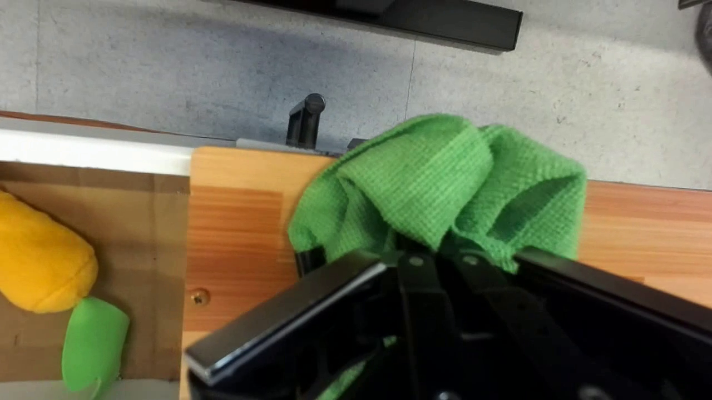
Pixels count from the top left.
depth of the point at <301, 270> (m) = 0.17
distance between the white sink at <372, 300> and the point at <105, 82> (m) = Not in view
farther from viewpoint the point at <544, 82> vs the towel at <423, 178> = point at <544, 82>
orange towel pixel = Not in view
farther item, the point at <445, 168> vs the point at <242, 100> = point at <242, 100>
